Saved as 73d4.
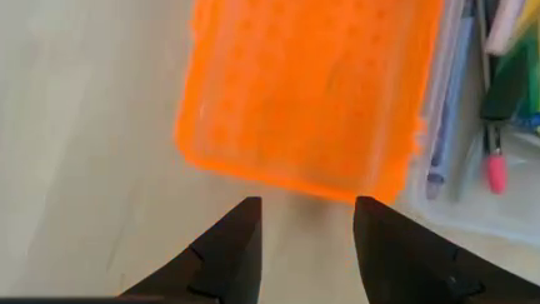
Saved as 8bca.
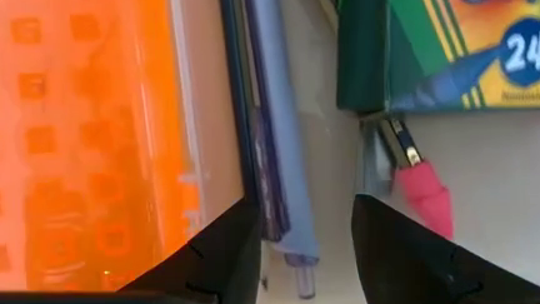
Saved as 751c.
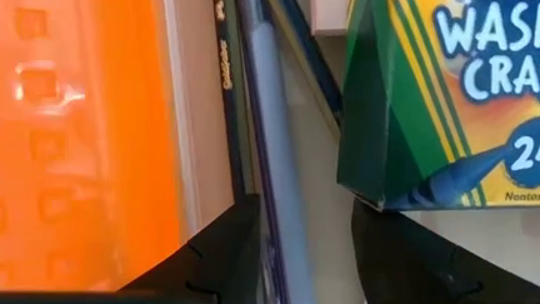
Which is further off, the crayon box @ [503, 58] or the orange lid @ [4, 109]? My answer is the orange lid.
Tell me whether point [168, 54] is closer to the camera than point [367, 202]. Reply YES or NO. NO.
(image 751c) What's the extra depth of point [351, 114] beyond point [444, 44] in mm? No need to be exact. I'd say 21 mm.
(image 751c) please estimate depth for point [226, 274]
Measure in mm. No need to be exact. It's roughly 68 mm from the lens.
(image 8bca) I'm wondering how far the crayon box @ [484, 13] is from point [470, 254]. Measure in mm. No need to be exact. approx 63 mm
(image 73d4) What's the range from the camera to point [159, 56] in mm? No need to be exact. The camera is 257 mm from point [159, 56].
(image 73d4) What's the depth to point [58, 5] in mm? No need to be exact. Roughly 251 mm.
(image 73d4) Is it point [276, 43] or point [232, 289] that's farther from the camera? Point [276, 43] is the more distant one.
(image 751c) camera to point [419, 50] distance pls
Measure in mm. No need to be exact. 79 mm or so.
